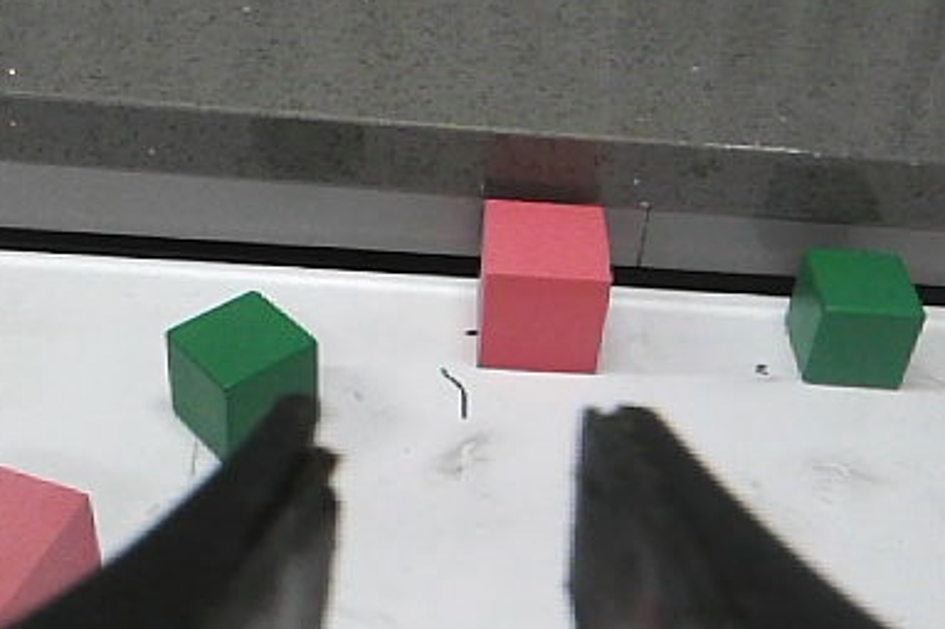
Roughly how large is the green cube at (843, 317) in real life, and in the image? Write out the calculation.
Real size ≈ 6.5 cm
Edge pixels: (788, 313), (921, 323)
Apparent size = √((921 − 788)² + (323 − 313)²) = 133 px
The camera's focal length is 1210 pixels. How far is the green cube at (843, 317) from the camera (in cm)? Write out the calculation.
Distance from the camera = focal length × real size / apparent size = 1210 × 6.5 / 133 = 59.1 cm
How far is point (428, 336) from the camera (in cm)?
61.0
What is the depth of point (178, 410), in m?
0.545
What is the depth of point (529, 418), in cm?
56.8
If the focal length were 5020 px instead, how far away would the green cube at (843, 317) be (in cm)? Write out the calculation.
Distance from the camera = focal length × real size / apparent size = 5020 × 6.5 / 133 = 245.3 cm
